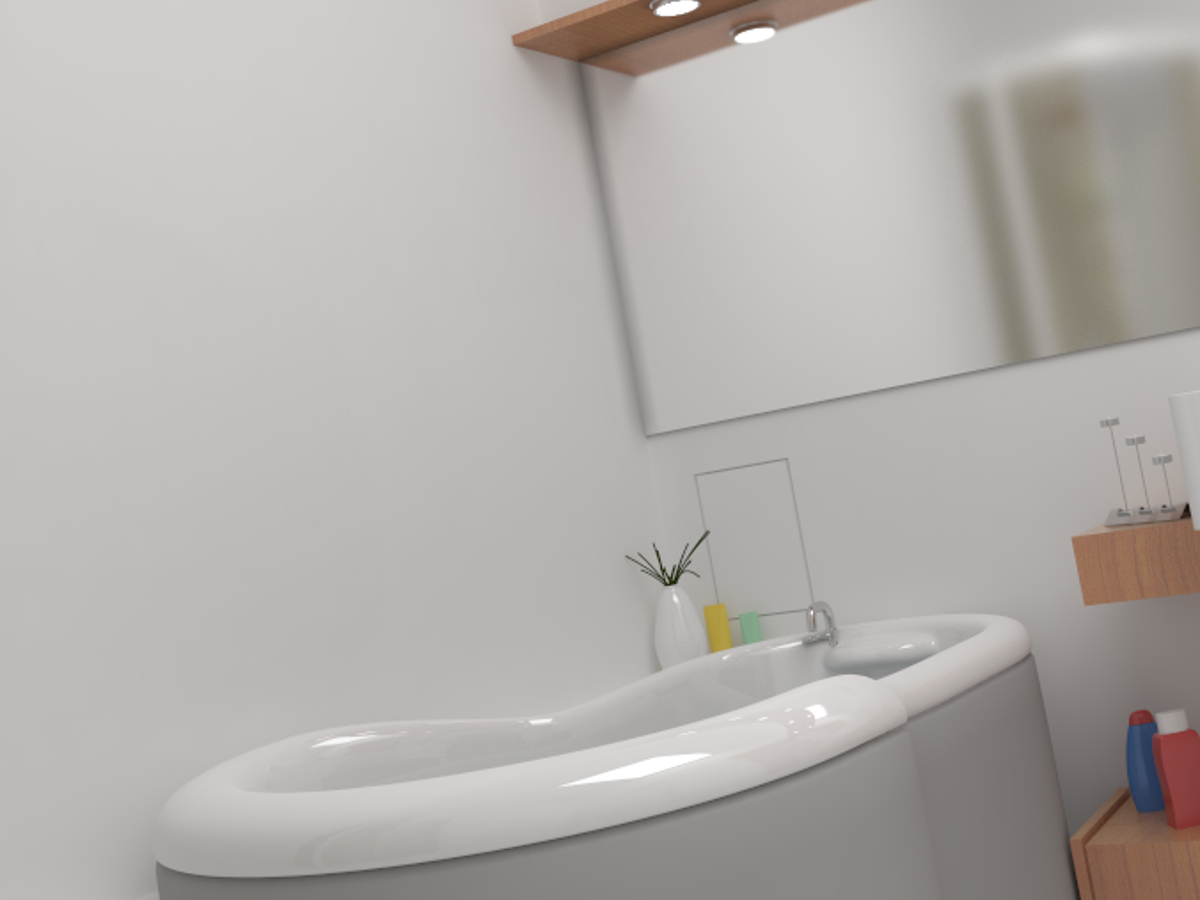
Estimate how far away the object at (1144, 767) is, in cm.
294.8
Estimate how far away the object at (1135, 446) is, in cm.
285.1
